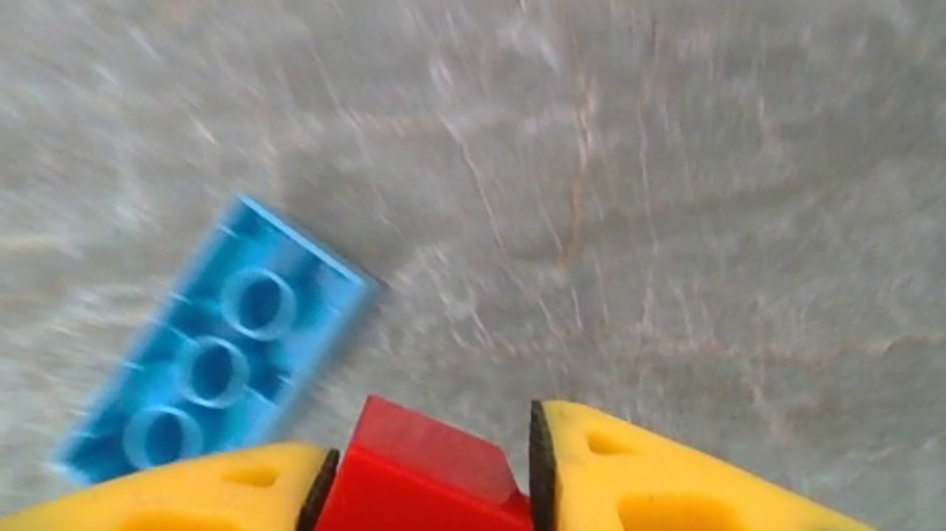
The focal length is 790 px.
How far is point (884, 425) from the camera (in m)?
0.16
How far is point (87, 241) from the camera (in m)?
0.18
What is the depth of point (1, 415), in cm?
17.9
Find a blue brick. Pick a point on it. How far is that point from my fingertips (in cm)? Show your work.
Where the fingertips would meet: pixel (422, 450), depth ≈ 9.3 cm
Blue brick: pixel (257, 317), depth ≈ 15.5 cm
Forward = object depth - fingertip depth = 15.5 - 9.3 = 6.2 cm
Right of the fingertips ≈ -3.2 cm
Down from the fingertips ≈ -0.3 cm
Distance = √(forward² + right² + down²) = √(6.2² + (-3.2)² + (-0.3)²) = 7.0 cm
